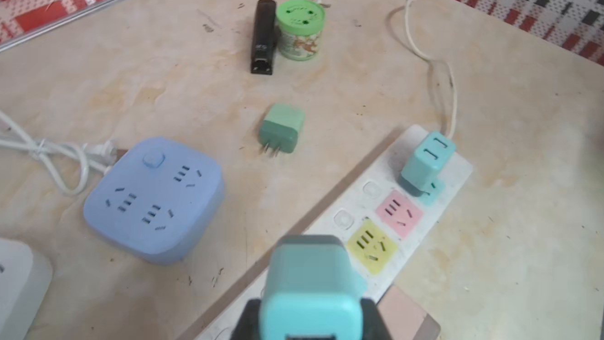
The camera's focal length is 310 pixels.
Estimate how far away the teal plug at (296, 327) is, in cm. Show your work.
Physical span ~ 2.5 cm
Endpoints: (258, 327), (362, 328)
Span in the image = sqrt((362 - 258)**2 + (328 - 327)**2) = 104 px
Distance from the camera = focal length * physical span / span in the image = 310 * 2.5 / 104 = 7.5 cm
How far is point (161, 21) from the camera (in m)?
0.471
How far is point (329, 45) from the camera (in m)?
0.469
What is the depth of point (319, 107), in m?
0.394
